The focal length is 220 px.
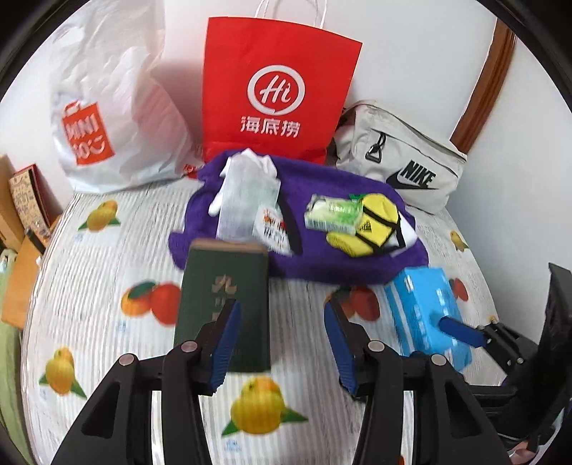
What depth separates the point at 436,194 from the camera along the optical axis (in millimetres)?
403

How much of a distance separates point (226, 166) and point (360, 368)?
0.968 ft

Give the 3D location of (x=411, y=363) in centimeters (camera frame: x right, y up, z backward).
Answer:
(5.1, -4.6, -6.8)

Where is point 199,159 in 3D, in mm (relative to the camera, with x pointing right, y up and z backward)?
(-153, 164, -363)

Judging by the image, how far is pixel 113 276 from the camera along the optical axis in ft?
0.711

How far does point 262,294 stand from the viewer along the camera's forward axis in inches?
7.33

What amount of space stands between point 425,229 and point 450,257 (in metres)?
0.086

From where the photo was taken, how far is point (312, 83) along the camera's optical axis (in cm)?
26.0

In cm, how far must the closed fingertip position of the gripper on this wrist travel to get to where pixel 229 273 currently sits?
7.7

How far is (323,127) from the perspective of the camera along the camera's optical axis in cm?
32.5

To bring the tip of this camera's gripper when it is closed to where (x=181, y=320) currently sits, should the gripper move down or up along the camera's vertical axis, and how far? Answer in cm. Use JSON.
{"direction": "down", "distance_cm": 2.3}

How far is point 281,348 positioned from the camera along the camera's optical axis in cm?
21.9

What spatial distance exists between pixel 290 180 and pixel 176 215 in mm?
203

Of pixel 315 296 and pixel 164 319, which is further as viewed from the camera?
pixel 315 296

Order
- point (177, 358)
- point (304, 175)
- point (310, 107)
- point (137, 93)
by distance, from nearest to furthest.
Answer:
point (177, 358)
point (137, 93)
point (310, 107)
point (304, 175)

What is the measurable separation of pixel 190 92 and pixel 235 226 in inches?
12.49

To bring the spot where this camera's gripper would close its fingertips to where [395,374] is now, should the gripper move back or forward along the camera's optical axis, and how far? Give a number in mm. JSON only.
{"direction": "back", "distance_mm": 71}

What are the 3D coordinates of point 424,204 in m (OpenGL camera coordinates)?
(0.331, 0.102, -0.427)

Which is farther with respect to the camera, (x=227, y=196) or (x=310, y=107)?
(x=310, y=107)

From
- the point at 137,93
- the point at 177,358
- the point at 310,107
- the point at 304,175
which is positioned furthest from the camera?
the point at 304,175

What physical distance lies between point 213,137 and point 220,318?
1.094 feet

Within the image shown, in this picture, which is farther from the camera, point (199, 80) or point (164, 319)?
point (199, 80)

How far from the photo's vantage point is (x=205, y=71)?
0.229 meters

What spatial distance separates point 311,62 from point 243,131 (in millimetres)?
160

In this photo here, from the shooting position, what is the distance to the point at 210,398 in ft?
0.565

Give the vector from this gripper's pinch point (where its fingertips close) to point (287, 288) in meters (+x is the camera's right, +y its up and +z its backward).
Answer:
(0.006, -0.013, -0.133)

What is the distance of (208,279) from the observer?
0.597 ft
